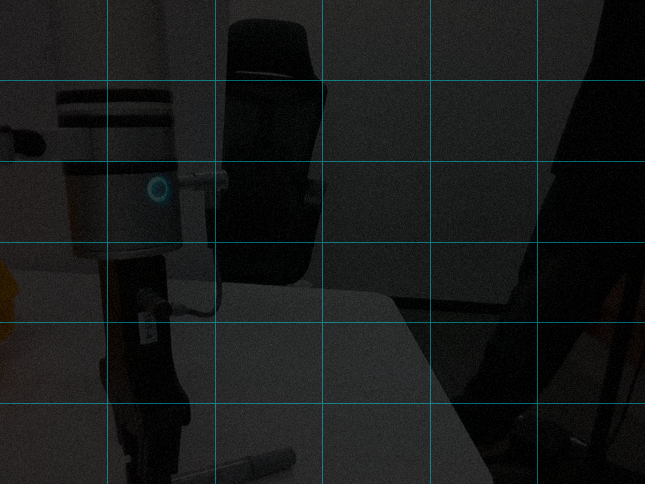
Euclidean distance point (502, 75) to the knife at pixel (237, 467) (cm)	256
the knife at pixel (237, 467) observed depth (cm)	39
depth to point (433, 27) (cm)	255
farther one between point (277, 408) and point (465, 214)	point (465, 214)
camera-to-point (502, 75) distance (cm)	264
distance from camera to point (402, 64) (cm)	257
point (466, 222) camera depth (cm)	283
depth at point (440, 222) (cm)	281
